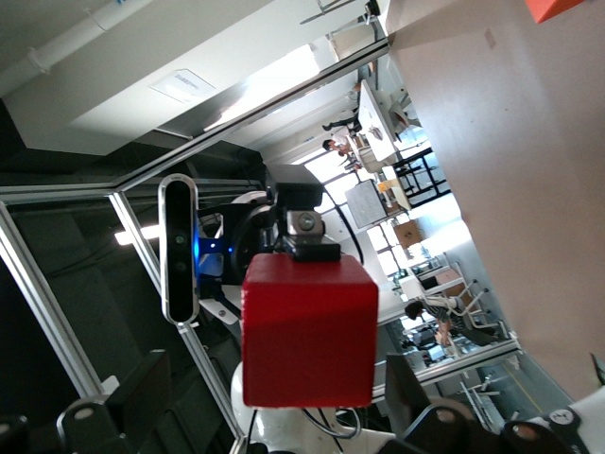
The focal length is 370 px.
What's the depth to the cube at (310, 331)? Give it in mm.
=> around 115mm
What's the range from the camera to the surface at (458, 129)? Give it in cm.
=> around 91.2cm
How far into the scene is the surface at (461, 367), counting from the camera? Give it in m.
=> around 1.292m
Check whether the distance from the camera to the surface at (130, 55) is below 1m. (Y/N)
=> N
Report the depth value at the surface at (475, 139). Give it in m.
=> around 0.834m
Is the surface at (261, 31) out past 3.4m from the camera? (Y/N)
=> N
